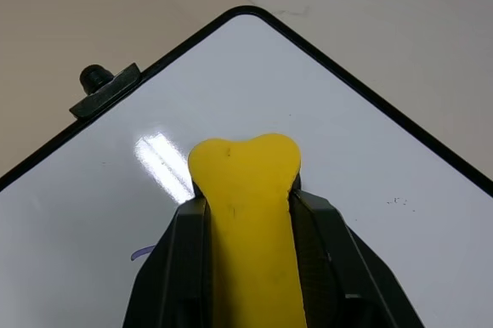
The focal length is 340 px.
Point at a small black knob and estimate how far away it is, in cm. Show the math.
Pixel: (95, 76)
Edge pixels: (82, 85), (106, 69)
Apparent span = √((106 − 82)² + (85 − 69)²) = 29 px
Physical span ≈ 1.2 cm
Distance = focal length × physical span / apparent span = 340 × 1.2 / 29 = 14.1 cm
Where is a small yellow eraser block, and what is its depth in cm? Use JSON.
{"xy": [244, 178], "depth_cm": 10.0}
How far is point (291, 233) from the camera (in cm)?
9.3
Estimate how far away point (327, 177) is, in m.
0.12
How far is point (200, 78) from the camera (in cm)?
13.5
